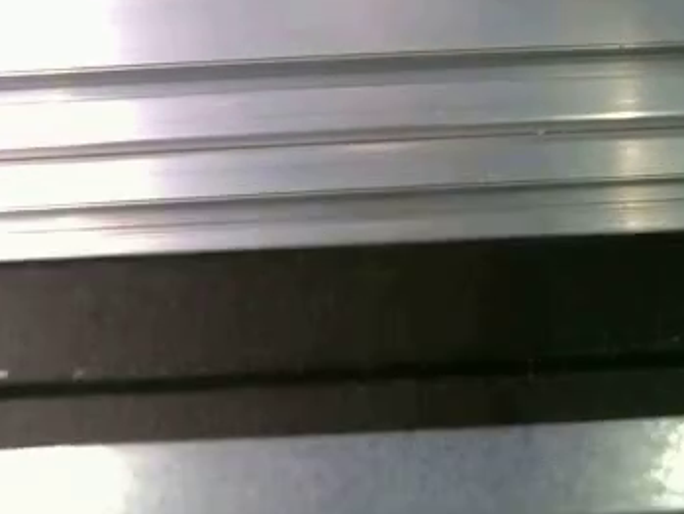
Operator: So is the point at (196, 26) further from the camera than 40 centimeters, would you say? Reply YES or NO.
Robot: NO
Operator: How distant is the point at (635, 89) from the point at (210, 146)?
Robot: I'd say 12.8 centimeters.
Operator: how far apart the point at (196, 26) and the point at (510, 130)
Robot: Around 9.8 centimeters.
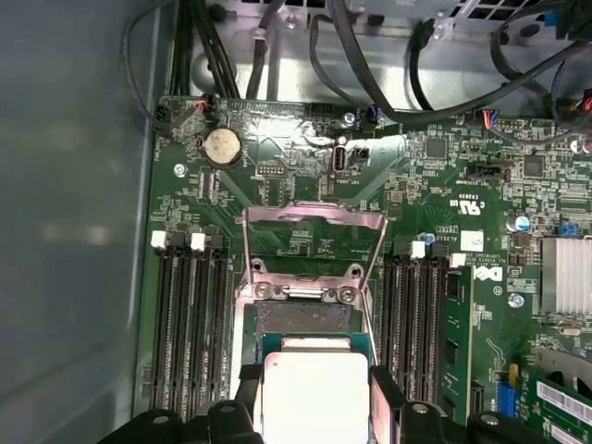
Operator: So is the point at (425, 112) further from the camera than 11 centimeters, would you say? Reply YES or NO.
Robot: YES
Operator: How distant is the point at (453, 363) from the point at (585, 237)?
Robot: I'd say 10.8 centimeters.
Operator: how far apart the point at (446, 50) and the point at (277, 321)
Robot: Around 19.7 centimeters.
